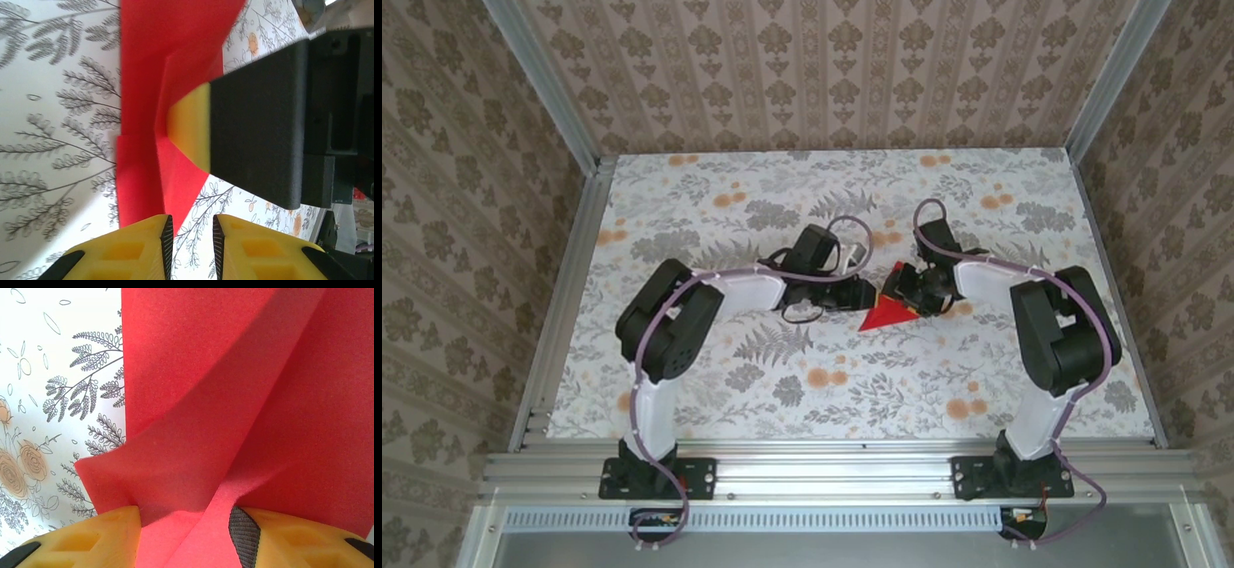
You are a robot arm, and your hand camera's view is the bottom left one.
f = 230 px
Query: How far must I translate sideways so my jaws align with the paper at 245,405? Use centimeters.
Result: Right: 1.6 centimeters.
